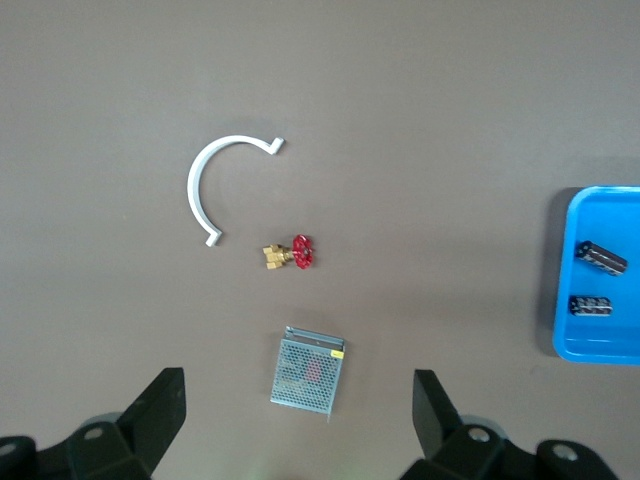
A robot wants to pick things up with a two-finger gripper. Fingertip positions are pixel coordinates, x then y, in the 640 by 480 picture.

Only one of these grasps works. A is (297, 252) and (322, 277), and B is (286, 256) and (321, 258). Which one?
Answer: B

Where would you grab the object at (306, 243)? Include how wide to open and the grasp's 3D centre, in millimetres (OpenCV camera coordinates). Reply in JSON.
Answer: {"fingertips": [[288, 240], [315, 264]], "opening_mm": 56, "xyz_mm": [-33, 12, 603]}

